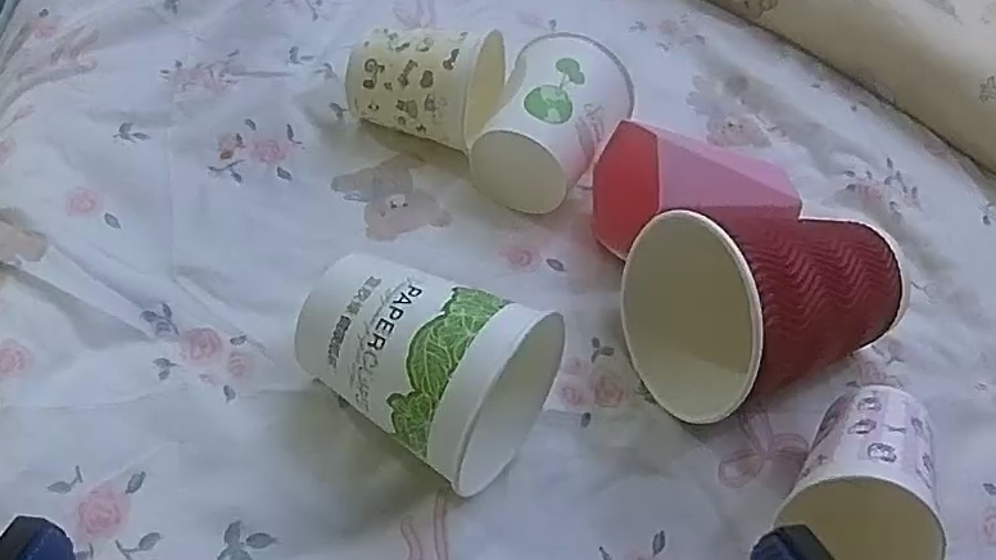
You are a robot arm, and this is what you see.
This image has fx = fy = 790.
1. Is the green-print white cup at [451, 366] too wide to fit in a gripper that opens to 1 inch?
yes
2. Which horizontal direction should the red ribbed paper cup at [728, 315] be moved so that it is in the centre of the image, not off to one side?
left
3. Which way across the photo must the green-print white cup at [451, 366] be dragged so that it reaches the red ribbed paper cup at [728, 315]? Answer right or left.
right
